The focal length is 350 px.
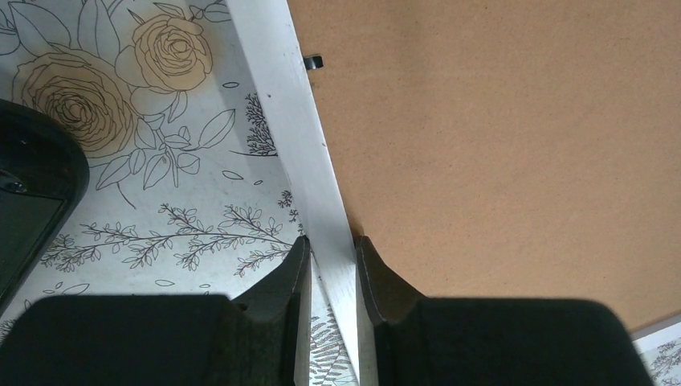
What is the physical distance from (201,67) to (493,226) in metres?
0.164

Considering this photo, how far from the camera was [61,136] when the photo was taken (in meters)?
0.113

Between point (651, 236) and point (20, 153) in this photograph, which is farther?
point (651, 236)

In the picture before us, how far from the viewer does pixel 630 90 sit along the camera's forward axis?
0.174 meters

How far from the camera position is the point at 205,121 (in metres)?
0.137

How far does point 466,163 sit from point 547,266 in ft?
0.322

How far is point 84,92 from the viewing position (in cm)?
12.4

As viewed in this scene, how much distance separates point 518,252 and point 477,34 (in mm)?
125

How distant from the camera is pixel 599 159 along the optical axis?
7.39 inches

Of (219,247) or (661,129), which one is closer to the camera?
(219,247)

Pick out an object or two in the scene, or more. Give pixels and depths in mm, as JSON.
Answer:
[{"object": "white rail", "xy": [282, 96], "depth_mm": 136}]

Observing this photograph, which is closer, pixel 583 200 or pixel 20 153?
pixel 20 153

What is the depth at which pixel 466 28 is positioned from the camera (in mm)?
143

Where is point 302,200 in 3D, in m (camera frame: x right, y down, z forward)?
(-0.018, 0.002, 0.153)

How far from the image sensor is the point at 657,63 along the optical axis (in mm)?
170

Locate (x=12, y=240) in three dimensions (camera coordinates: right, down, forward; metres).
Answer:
(-0.115, 0.015, 0.119)

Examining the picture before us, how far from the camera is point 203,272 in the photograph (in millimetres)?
163

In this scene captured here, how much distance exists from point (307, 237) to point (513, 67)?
0.120 metres
